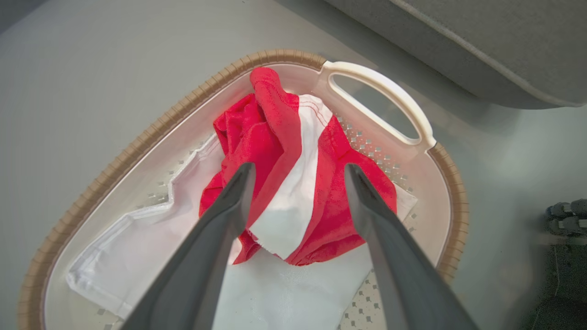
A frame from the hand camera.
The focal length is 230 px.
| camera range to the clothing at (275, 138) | 16 centimeters |
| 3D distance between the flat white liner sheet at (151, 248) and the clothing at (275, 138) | 16 centimeters |
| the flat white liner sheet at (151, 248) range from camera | 20 centimeters |
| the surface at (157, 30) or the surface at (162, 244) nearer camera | The surface at (162, 244) |
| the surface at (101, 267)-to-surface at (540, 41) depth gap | 6 centimeters |
